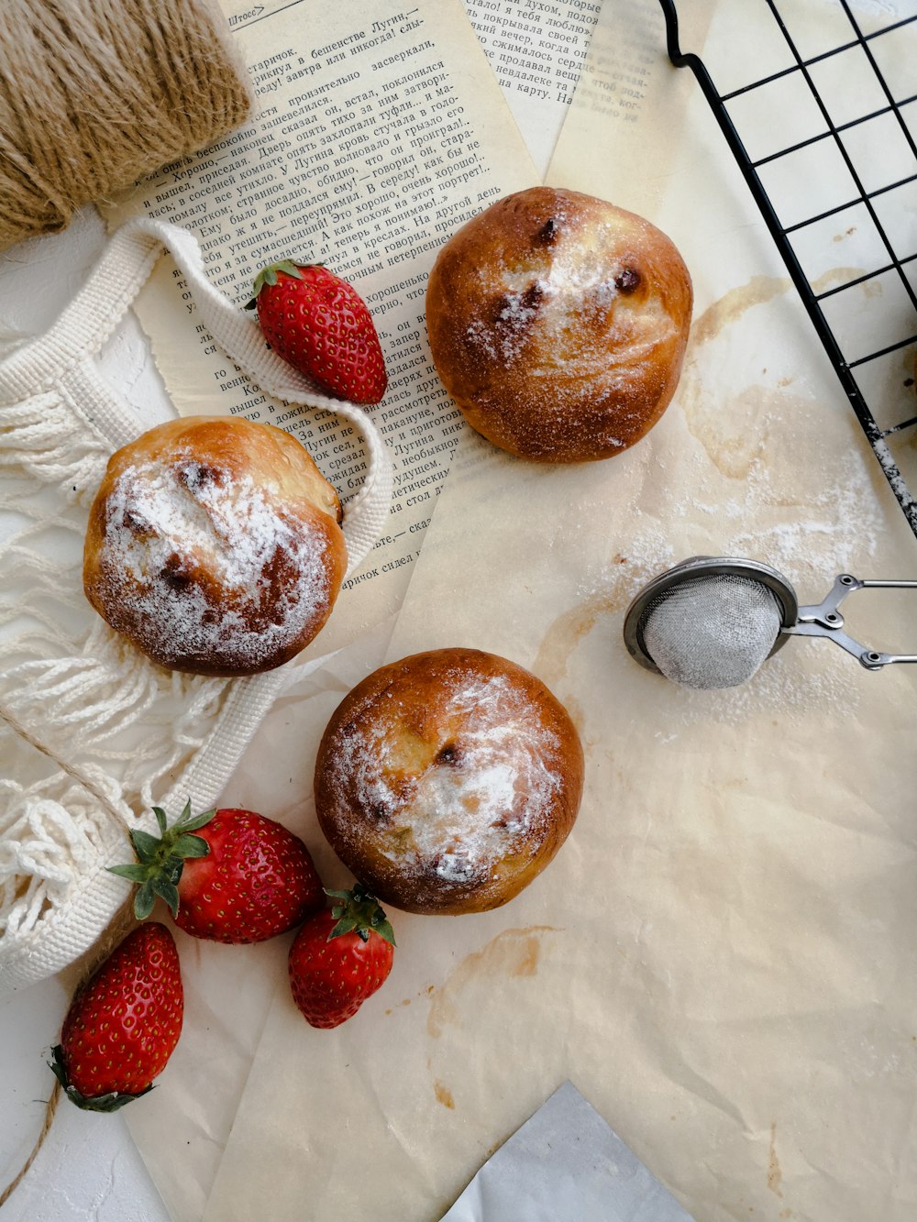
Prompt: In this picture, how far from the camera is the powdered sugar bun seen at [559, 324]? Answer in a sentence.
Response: It's about 12.6 inches away.

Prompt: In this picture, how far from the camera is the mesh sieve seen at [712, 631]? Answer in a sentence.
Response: It's about 12.7 inches away.

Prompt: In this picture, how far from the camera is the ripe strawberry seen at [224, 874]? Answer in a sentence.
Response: It's about 12.6 inches away.

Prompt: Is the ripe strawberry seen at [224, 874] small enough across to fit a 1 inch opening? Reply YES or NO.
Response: NO

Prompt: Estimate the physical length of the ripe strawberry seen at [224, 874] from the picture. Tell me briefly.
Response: About 2.3 inches.

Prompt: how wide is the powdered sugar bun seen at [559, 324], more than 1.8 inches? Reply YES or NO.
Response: YES

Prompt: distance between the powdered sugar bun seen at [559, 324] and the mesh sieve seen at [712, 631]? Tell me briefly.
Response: Around 3.6 inches.

